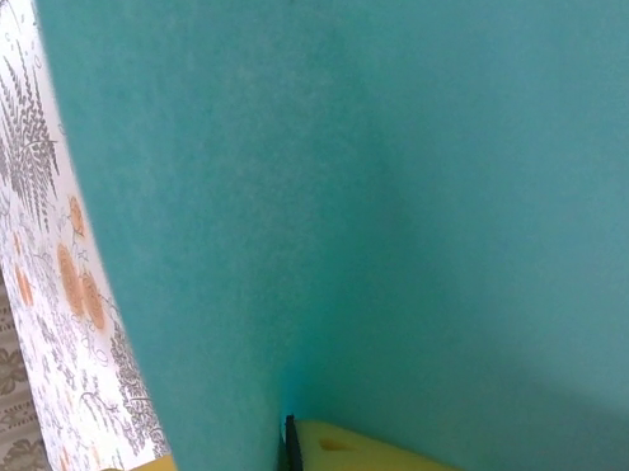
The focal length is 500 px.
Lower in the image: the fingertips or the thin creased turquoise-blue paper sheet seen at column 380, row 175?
The fingertips are lower in the image.
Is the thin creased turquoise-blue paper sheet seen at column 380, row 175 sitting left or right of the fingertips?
I'd say right.
